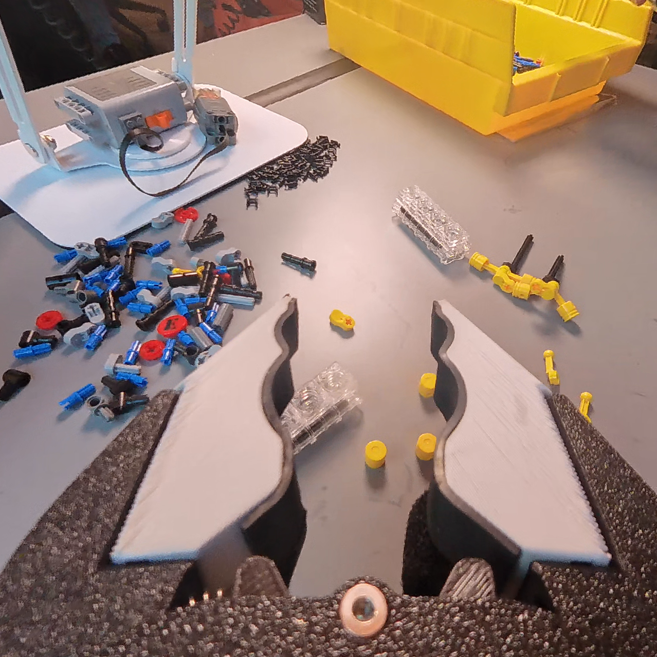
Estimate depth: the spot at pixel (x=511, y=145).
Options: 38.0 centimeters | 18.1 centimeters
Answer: 38.0 centimeters
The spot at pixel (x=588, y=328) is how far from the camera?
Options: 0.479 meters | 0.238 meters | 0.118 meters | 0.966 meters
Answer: 0.238 meters
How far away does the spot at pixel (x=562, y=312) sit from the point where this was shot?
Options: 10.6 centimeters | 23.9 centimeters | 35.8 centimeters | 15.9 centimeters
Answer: 23.9 centimeters
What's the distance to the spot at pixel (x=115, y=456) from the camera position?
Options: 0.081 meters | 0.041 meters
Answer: 0.081 meters
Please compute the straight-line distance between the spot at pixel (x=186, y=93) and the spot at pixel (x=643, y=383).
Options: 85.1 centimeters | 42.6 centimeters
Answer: 42.6 centimeters
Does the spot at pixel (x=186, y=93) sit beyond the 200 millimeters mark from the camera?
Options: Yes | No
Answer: Yes
